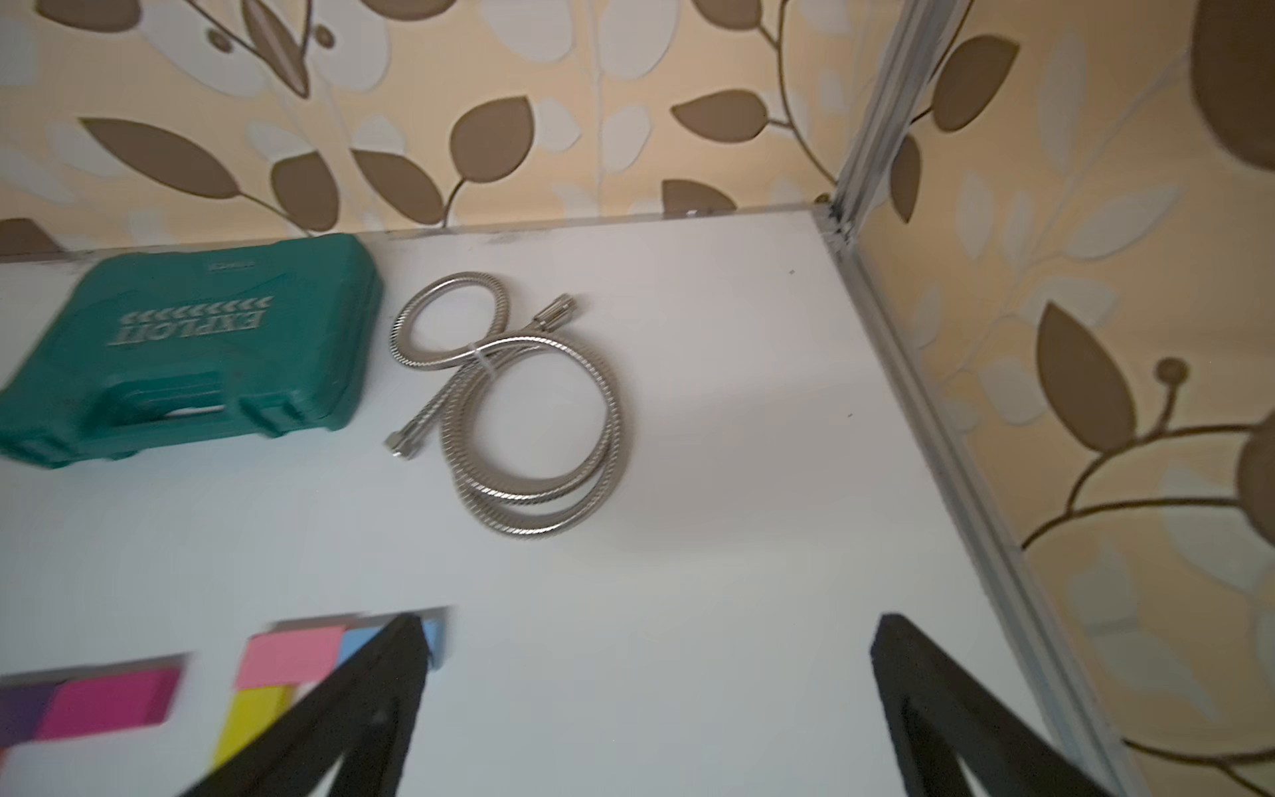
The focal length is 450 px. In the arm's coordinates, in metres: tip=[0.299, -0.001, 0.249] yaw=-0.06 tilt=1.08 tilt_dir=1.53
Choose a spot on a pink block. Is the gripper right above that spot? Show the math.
Pink block: pixel (289, 657)
Where the gripper would land: (647, 707)
Error right in the picture ~ -0.236 m
Error up in the picture ~ 0.023 m
Picture right, in the arm's axes = (cos(yaw), sin(yaw)) = (cos(-0.06), sin(-0.06)) = (0.998, -0.060)
Picture up, in the arm's axes = (-sin(yaw), cos(yaw)) = (0.060, 0.998)
Move = error right * picture right + error up * picture up = -0.236 * (0.998, -0.060) + 0.023 * (0.060, 0.998) = (-0.234, 0.037) m
Target = tip + move = (0.299, -0.001) + (-0.234, 0.037) = (0.065, 0.036) m
Distance to move = sqrt((-0.234)**2 + 0.037**2) = 0.237 m
Lined up (within 0.02 m)? 0.237 >= 0.02, so no
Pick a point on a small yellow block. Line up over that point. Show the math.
Small yellow block: pixel (259, 707)
Where the gripper would land: (647, 707)
Error right in the picture ~ -0.250 m
Error up in the picture ~ -0.003 m
Picture right, in the arm's axes = (cos(yaw), sin(yaw)) = (cos(-0.06), sin(-0.06)) = (0.998, -0.060)
Picture up, in the arm's axes = (-sin(yaw), cos(yaw)) = (0.060, 0.998)
Move = error right * picture right + error up * picture up = -0.250 * (0.998, -0.060) + (-0.003) * (0.060, 0.998) = (-0.250, 0.012) m
Target = tip + move = (0.299, -0.001) + (-0.250, 0.012) = (0.049, 0.011) m
Distance to move = sqrt((-0.250)**2 + 0.012**2) = 0.250 m
Lined up to begin with (within 0.02 m)? 0.250 >= 0.02, so no
